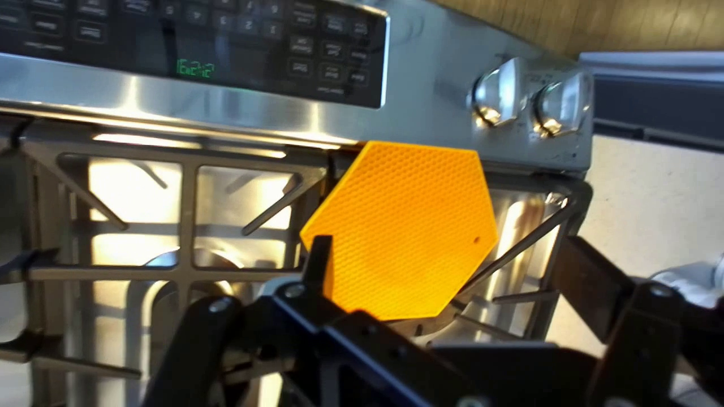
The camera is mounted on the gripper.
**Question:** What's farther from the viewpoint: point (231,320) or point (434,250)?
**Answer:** Point (434,250)

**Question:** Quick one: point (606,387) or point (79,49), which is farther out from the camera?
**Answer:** Point (79,49)

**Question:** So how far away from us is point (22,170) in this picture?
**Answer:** 29 centimetres

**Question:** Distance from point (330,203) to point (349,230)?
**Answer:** 3 centimetres

